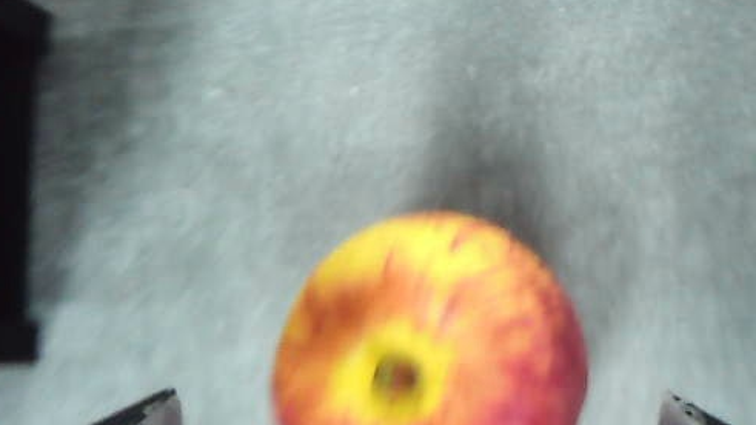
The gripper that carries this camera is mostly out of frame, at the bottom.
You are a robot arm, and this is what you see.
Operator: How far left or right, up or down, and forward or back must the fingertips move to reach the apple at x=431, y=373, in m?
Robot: 0.001 to the left, 0.002 up, 0.010 forward
